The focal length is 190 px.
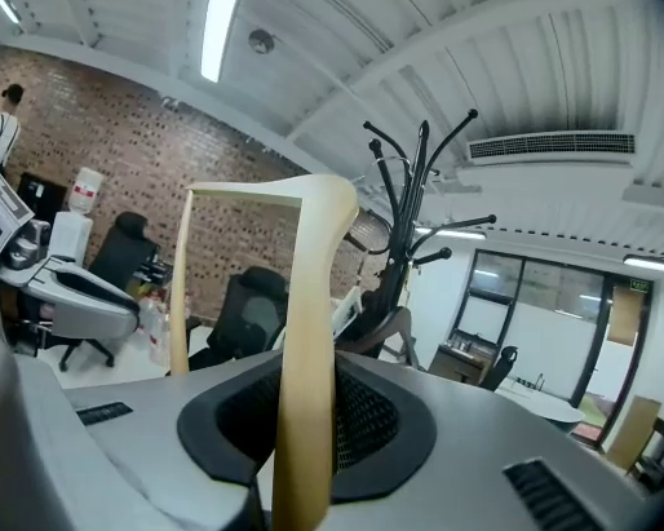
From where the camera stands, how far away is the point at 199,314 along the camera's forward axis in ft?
8.58

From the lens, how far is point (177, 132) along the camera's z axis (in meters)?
1.89

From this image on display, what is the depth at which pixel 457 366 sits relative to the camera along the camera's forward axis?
3.13 m

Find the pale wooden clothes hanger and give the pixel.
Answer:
(309, 308)

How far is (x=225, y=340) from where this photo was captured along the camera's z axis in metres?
1.48

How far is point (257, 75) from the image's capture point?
1.80 m

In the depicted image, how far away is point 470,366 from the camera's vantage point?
2.96m

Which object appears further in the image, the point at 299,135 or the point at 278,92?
the point at 299,135

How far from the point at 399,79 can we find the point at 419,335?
501.5 cm

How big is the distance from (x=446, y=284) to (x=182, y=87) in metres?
6.50

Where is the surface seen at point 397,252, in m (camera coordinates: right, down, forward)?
(0.191, -0.036, 0.570)

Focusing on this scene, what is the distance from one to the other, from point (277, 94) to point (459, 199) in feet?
11.75

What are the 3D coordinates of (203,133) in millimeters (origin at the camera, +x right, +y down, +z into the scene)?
(-1823, -1902, 2111)

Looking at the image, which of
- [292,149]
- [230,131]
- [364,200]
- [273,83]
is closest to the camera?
[273,83]

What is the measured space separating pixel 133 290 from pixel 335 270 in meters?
3.38

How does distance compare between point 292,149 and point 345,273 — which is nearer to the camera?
point 292,149

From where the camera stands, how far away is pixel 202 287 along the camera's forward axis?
2.58 meters

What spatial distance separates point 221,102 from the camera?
211.8 centimetres
